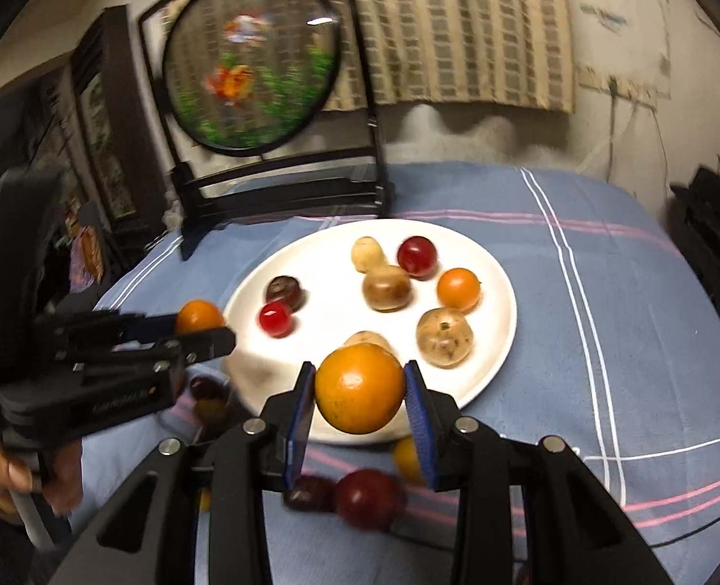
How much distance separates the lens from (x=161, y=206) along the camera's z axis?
1.253 metres

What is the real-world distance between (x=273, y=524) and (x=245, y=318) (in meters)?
0.187

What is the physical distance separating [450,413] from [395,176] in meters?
0.483

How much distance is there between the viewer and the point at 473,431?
71 mm

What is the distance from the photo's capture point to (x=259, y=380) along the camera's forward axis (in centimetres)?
22.1

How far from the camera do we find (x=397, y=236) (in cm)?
32.4

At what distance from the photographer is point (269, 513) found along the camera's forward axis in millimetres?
151

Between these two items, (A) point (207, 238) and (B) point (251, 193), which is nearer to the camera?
(B) point (251, 193)

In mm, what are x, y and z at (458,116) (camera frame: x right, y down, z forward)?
(317, -571, 804)

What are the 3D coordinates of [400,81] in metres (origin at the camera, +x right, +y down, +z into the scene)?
(0.123, -0.652, 0.745)

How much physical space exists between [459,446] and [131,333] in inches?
7.34

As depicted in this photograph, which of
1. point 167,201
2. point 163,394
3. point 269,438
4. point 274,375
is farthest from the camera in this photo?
point 167,201

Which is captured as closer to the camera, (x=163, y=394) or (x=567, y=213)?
(x=163, y=394)

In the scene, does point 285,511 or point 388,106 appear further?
point 388,106

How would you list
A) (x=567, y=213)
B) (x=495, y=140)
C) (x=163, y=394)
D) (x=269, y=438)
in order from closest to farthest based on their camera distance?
(x=269, y=438) < (x=163, y=394) < (x=567, y=213) < (x=495, y=140)

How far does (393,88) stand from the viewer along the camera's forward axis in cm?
73.7

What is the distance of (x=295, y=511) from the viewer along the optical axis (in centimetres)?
14.4

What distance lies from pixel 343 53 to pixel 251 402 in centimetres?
37.7

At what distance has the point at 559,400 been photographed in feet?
0.551

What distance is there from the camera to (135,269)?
434 mm

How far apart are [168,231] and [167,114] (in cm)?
103.7

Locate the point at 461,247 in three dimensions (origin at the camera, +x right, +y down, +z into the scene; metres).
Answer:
(0.101, -0.045, 0.283)

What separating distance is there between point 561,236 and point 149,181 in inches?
64.84
